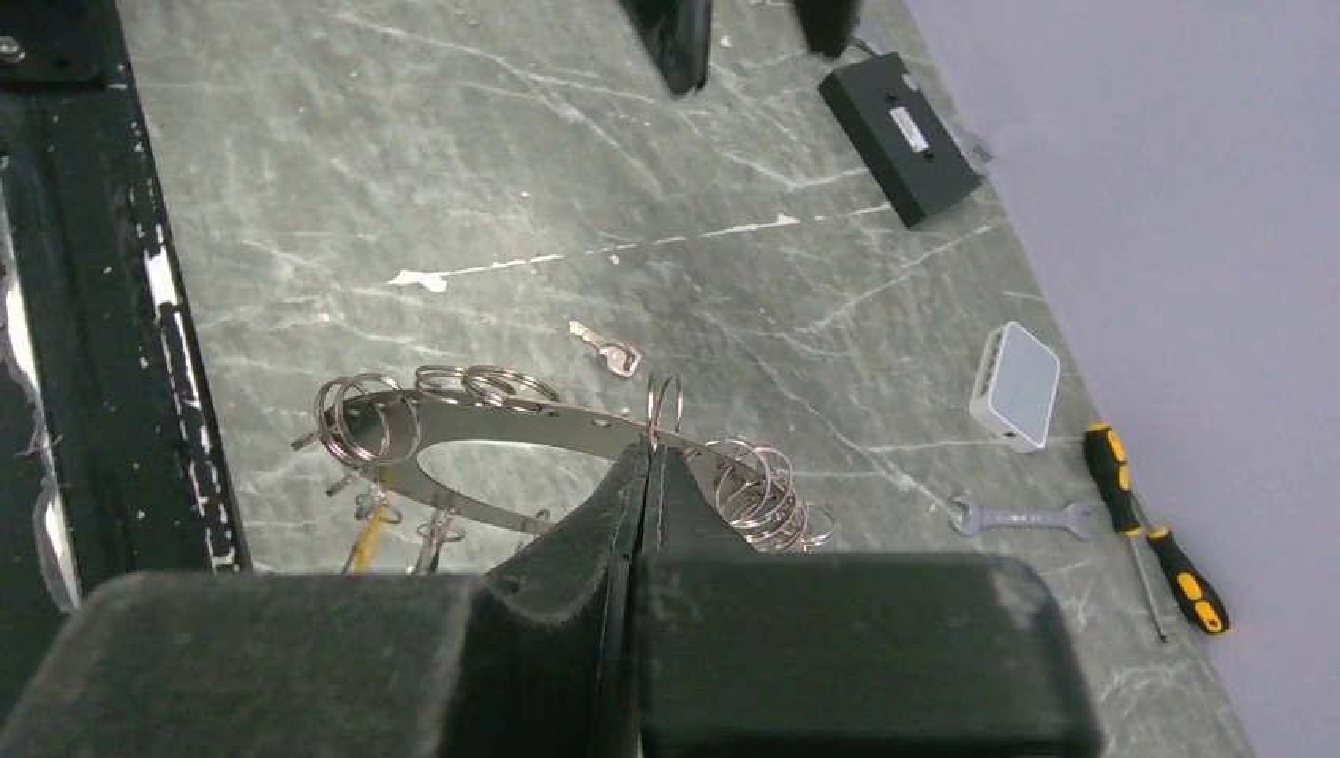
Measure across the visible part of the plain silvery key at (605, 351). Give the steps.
Real size ~ 4.3 cm
Edge pixels: (580, 339), (637, 367)
Apparent size = sqrt((637 - 580)**2 + (367 - 339)**2) = 64 px
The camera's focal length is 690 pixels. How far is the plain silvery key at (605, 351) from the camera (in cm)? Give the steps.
Depth = focal length * real size / apparent size = 690 * 4.3 / 64 = 46.4 cm
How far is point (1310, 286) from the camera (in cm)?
52.1
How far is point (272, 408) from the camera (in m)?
0.37
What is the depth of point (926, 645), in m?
0.03
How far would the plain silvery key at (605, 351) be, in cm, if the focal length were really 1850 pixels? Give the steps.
Depth = focal length * real size / apparent size = 1850 * 4.3 / 64 = 124.3 cm
